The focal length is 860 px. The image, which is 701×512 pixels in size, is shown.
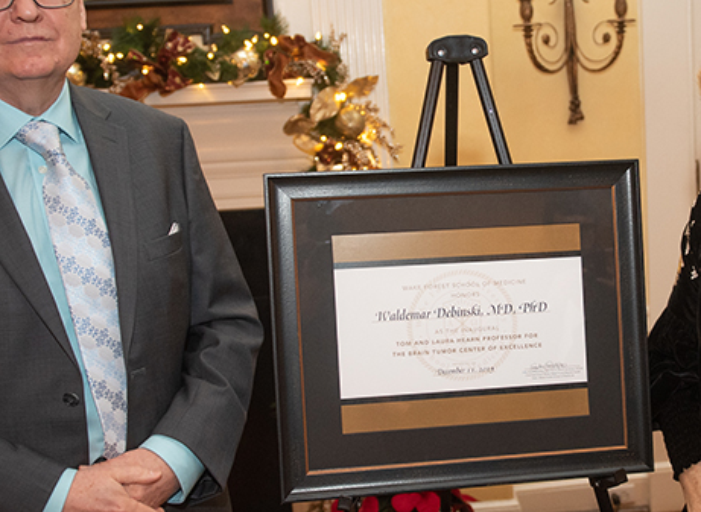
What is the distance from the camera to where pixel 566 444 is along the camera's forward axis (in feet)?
4.54

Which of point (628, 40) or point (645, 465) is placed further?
point (628, 40)

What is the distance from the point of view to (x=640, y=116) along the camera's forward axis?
302 cm

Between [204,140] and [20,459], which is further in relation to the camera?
[204,140]

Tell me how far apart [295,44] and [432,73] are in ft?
4.17

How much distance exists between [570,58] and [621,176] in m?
1.72

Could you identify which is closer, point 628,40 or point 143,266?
point 143,266

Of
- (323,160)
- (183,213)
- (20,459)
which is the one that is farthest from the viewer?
(323,160)

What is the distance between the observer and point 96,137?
1.34 metres

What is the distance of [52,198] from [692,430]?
3.63 ft

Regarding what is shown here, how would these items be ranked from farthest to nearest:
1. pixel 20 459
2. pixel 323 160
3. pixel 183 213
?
pixel 323 160 → pixel 183 213 → pixel 20 459

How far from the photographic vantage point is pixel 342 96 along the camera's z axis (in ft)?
8.72

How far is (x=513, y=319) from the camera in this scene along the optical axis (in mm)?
1383

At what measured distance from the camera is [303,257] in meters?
1.36

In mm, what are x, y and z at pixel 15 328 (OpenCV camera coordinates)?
(-461, 102, 1210)

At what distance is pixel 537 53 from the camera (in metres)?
3.01

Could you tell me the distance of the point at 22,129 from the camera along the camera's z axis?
1293mm

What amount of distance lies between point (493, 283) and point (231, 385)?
450 millimetres

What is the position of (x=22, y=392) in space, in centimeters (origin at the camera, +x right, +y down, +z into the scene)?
(-46, 19, 122)

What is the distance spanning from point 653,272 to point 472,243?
6.40 feet

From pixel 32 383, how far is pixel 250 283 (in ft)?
5.77

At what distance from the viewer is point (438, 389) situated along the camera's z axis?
53.9 inches

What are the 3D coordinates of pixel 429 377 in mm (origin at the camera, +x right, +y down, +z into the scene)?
(128, 196, 1370)
